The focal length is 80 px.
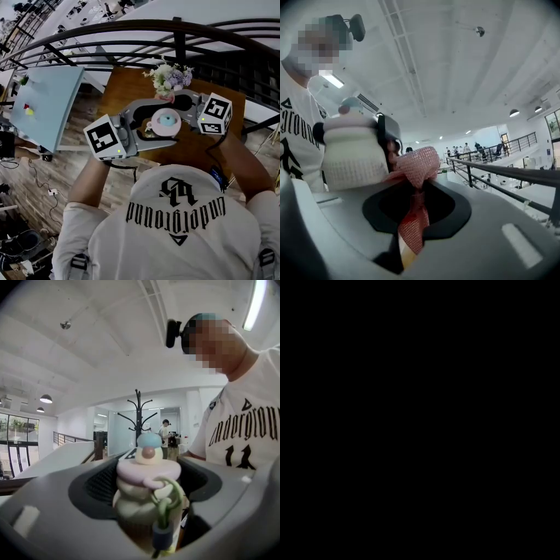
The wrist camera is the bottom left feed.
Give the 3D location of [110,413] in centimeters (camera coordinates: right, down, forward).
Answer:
(-158.3, -33.6, 435.9)

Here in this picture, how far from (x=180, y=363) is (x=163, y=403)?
2.09 meters

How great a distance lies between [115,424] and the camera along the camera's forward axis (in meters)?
4.49

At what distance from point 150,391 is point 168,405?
2005 millimetres

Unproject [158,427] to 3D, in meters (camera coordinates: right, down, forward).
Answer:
(0.800, 0.350, 3.544)

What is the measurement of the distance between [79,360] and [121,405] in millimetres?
2649

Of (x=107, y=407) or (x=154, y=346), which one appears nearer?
(x=154, y=346)

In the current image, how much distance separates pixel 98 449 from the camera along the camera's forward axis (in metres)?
2.26

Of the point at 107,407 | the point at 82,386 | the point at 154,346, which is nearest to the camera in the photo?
the point at 154,346

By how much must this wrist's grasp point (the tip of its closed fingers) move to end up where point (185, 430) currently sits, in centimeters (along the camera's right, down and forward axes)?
(175.6, 37.3, 281.9)

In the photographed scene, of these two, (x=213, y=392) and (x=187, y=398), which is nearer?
(x=213, y=392)

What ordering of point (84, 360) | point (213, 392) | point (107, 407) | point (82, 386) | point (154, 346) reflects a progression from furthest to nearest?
point (107, 407) → point (82, 386) → point (84, 360) → point (154, 346) → point (213, 392)

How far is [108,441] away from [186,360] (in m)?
4.52

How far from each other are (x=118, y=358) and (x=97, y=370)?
0.96 m

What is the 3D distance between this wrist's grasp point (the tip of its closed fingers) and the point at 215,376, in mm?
2065

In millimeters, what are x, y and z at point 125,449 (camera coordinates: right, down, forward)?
(-772, 1512, 4051)

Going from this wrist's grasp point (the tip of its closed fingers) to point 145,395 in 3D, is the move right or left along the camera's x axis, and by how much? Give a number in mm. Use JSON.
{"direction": "right", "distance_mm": 116}

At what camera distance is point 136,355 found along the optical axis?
80.51 inches

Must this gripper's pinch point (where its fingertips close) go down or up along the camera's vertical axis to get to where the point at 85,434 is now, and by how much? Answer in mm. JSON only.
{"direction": "down", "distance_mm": 533}

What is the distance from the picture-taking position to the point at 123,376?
2109mm

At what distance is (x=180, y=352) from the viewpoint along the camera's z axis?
5.020ft

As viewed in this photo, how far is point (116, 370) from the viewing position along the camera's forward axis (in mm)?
2252

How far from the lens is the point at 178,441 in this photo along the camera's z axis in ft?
17.39

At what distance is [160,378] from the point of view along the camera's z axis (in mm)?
1660

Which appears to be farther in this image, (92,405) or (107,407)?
(107,407)

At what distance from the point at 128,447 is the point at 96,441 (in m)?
1.98

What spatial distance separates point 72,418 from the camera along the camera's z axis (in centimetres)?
350.4
